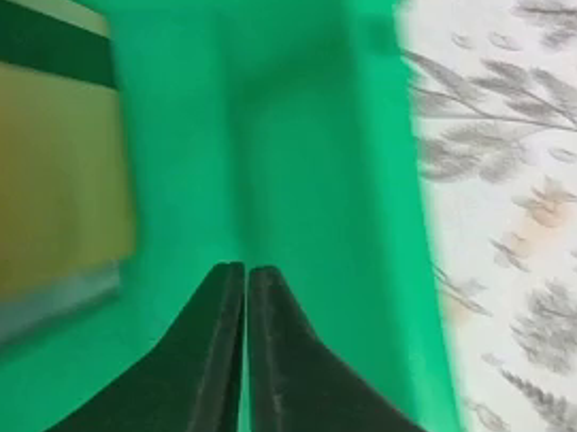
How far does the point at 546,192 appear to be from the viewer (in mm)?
266

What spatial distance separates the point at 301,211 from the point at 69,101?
0.182 ft

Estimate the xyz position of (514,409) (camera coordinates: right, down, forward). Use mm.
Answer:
(63, 54, 262)

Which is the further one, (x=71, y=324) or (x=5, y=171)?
(x=71, y=324)

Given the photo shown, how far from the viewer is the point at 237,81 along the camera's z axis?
0.751 feet

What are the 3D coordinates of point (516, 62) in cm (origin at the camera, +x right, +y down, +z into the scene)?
(6.6, -4.4, 26.4)

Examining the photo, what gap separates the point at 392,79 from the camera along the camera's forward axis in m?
0.165

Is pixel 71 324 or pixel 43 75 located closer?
pixel 43 75

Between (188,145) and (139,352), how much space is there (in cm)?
5.2

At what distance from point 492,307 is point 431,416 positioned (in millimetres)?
100

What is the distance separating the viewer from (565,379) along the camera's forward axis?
0.877ft

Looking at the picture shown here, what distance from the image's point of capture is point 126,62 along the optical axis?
0.225 meters

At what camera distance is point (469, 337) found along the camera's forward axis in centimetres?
25.8

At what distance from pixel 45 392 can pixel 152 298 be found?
0.110 feet

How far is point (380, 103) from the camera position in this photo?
16.4 centimetres

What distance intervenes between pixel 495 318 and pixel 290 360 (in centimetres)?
16.8

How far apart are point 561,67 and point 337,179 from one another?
119 millimetres

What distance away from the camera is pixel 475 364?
25.8 cm

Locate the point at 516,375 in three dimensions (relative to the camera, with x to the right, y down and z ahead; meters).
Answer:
(0.064, 0.045, 0.262)

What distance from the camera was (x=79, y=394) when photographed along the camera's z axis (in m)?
0.221
